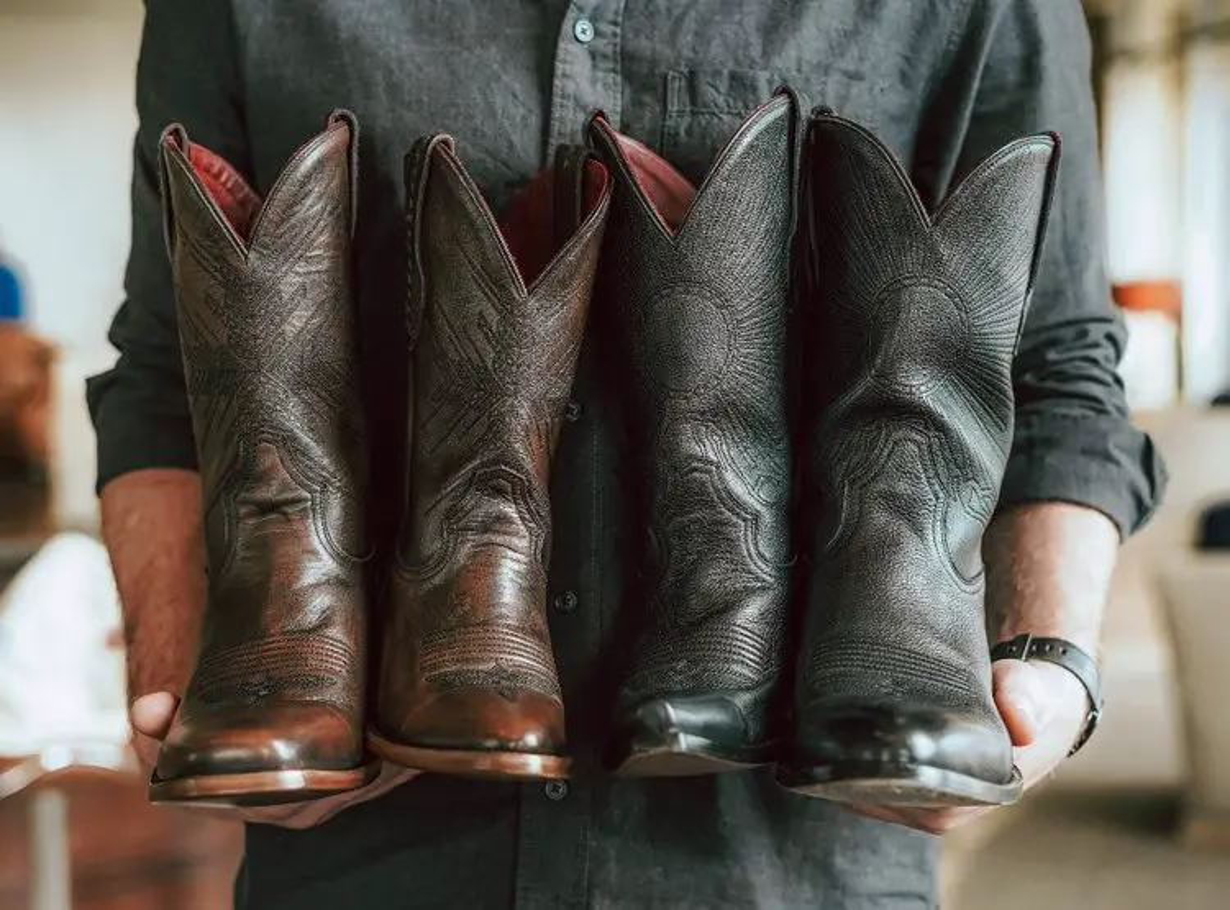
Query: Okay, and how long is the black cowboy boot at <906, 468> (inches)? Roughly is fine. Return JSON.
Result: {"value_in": 12}
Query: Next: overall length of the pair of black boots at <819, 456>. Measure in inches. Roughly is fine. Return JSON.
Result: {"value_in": 13}
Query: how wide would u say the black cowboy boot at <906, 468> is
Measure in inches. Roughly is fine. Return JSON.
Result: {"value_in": 4}
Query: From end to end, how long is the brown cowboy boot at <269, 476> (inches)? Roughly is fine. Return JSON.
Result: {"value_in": 13}
